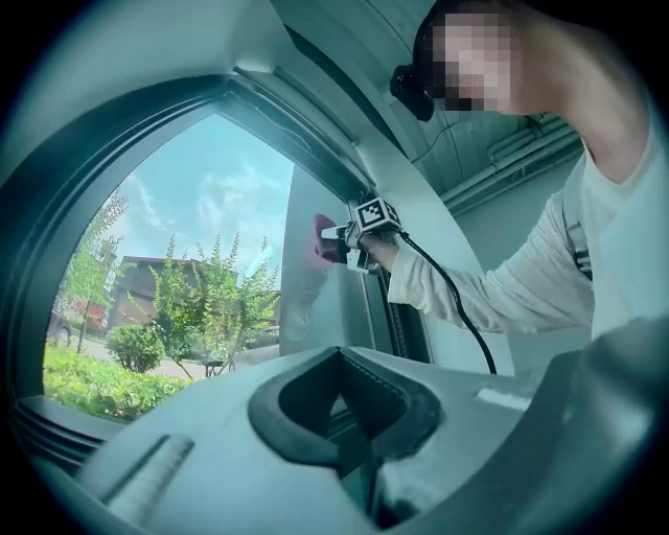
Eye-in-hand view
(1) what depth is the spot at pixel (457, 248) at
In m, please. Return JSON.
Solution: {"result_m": 0.417}
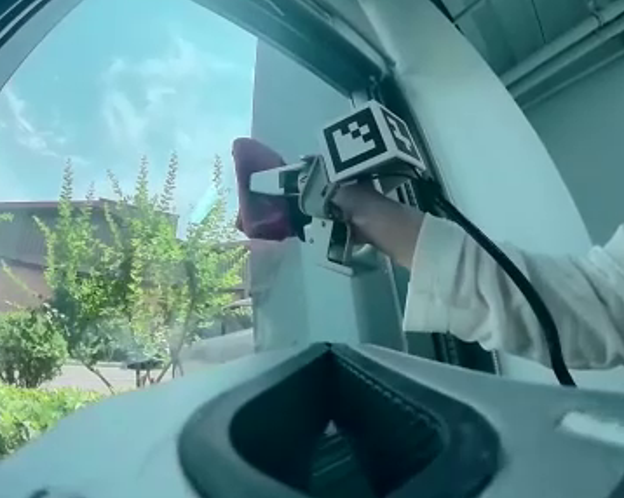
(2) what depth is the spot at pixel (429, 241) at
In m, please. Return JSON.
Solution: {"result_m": 0.224}
